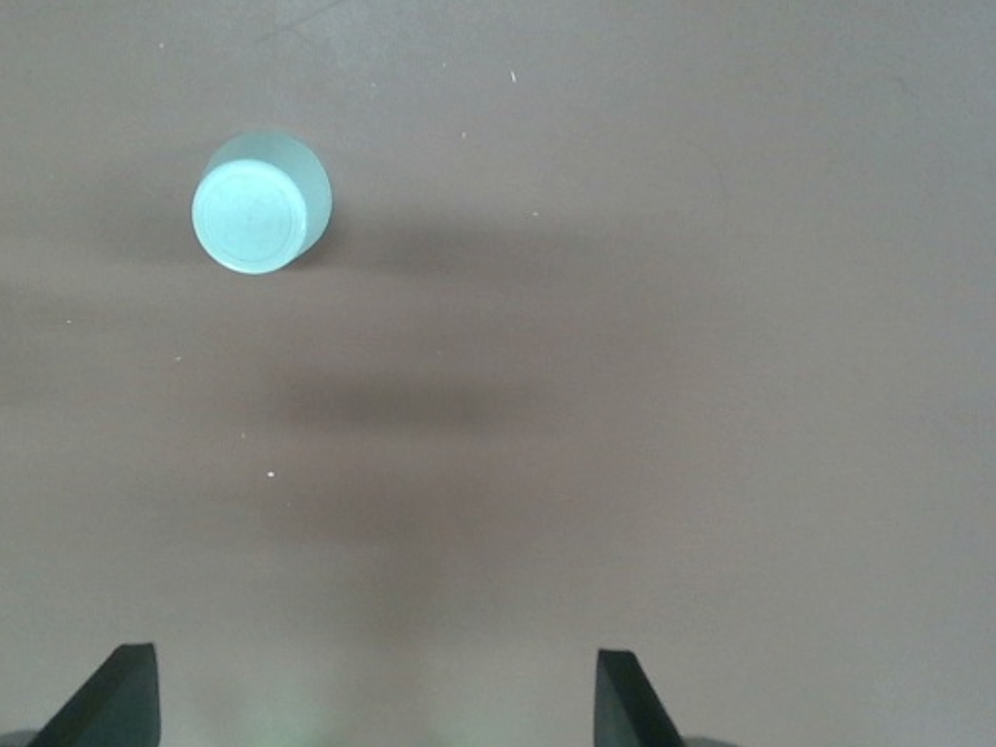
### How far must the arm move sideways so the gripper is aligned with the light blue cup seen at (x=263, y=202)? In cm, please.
left 7.0

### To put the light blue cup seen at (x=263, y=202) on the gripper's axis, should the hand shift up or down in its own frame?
up

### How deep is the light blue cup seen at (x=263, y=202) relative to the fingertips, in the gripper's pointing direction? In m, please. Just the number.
0.217

